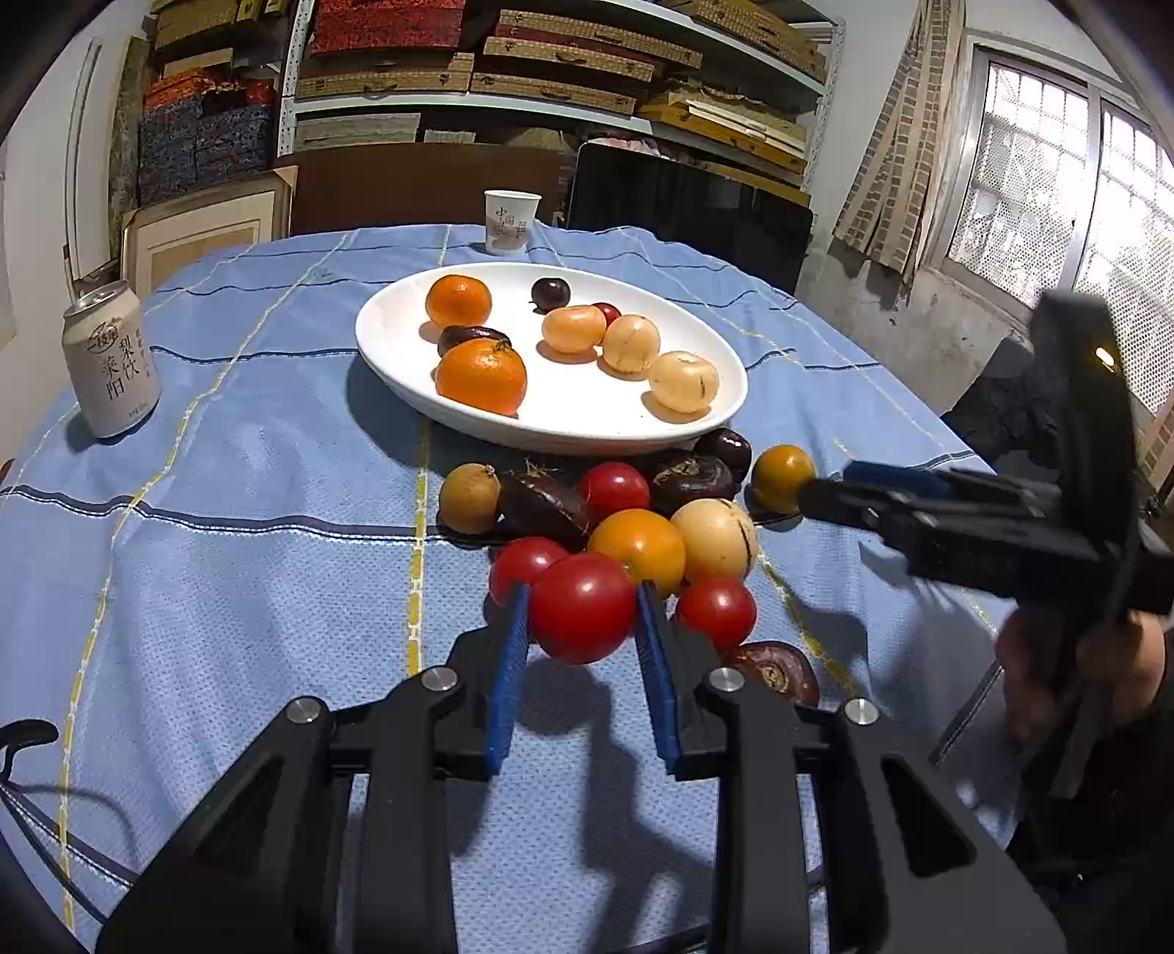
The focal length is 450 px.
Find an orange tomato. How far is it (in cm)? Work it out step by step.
Pixel: (637, 547)
Edges: (605, 519), (684, 574)
Size in pixels = √((684 − 605)² + (574 − 519)²) = 96 px
Real size ≈ 3.4 cm
Distance from the camera = focal length × real size ÷ size in pixels = 450 × 3.4 ÷ 96 = 15.9 cm
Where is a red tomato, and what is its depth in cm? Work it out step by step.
Pixel: (582, 607)
Edges: (582, 552), (582, 664)
Size in pixels = 664 − 552 = 112 px
Real size ≈ 2.9 cm
Distance from the camera = focal length × real size ÷ size in pixels = 450 × 2.9 ÷ 112 = 11.7 cm
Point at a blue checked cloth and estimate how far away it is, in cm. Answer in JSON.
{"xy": [257, 514], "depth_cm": 16.4}
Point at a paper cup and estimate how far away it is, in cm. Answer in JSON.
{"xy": [512, 221], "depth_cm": 48.9}
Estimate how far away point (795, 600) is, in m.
0.187
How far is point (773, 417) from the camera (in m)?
0.314
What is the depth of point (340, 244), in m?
0.500
